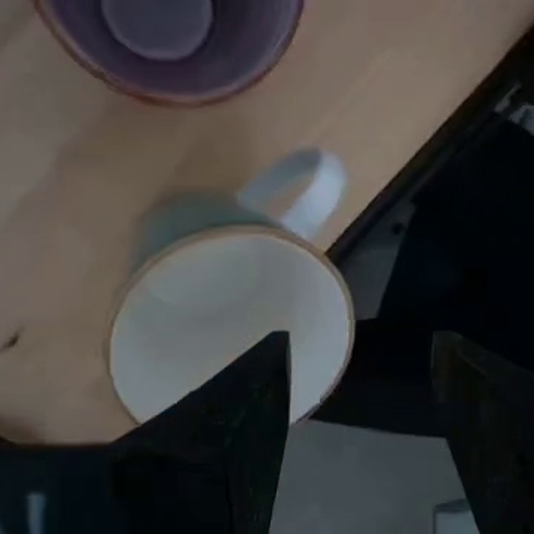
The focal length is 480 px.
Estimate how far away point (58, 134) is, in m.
0.243
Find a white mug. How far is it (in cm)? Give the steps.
Location: (232, 281)
Endpoints: (127, 285), (344, 285)
Size in the image = 344 - 127 = 217 px
Real size ≈ 8.2 cm
Depth = focal length · real size / size in the image = 480 · 8.2 / 217 = 18.1 cm
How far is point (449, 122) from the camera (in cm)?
32.4
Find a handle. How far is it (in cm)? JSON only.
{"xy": [308, 162], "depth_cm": 29.6}
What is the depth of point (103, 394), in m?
0.300
